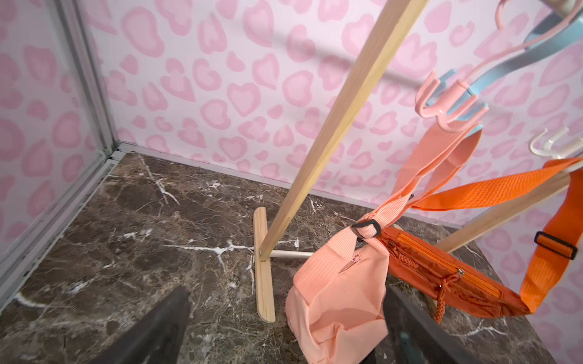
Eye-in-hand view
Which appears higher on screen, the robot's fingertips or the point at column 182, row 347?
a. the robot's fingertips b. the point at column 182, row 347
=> a
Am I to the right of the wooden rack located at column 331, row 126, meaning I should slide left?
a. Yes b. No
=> b
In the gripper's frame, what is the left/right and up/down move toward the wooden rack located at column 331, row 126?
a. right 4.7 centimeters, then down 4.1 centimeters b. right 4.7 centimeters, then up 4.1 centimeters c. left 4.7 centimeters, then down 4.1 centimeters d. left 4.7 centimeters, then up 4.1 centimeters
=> b
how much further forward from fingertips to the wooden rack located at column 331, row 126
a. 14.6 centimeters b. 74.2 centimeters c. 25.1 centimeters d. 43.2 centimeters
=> a
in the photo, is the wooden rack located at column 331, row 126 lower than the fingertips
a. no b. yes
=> a
